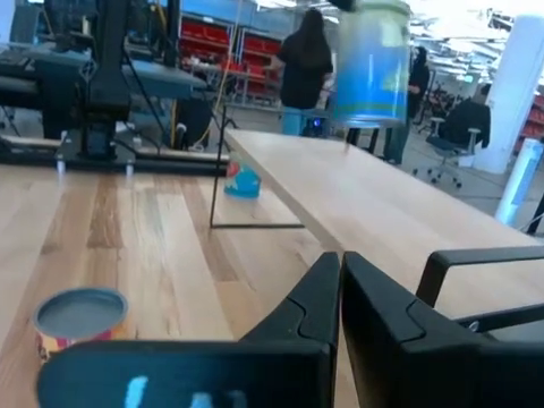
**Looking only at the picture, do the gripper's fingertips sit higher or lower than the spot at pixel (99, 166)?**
lower

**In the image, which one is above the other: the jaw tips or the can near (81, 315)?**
the jaw tips

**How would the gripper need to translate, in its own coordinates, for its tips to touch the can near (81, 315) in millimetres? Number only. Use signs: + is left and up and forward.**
(192, -131, 150)

